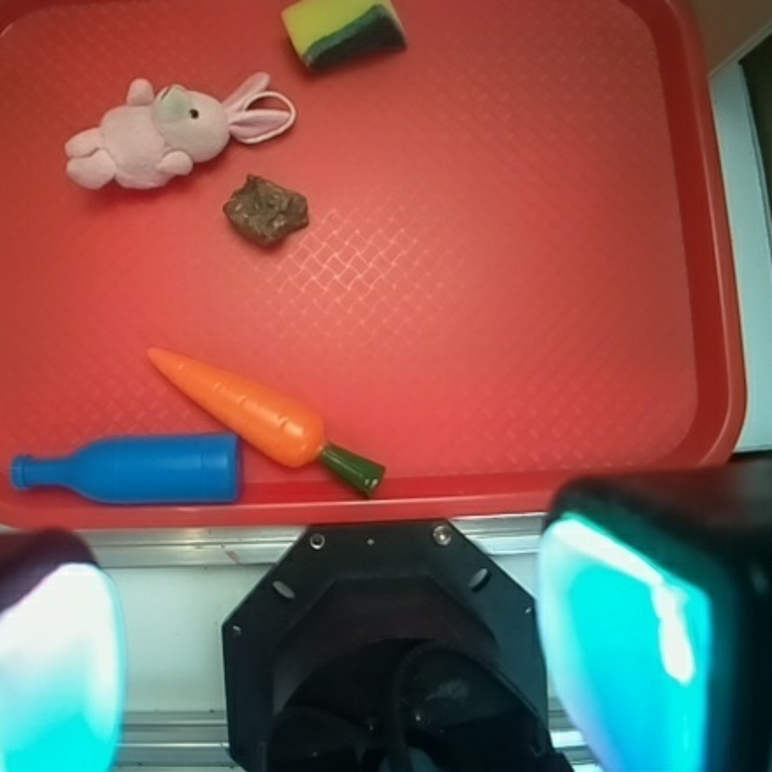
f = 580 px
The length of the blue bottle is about 103 millimetres.
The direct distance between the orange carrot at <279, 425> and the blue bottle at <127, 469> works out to 69 millimetres.
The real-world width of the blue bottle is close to 28 millimetres.
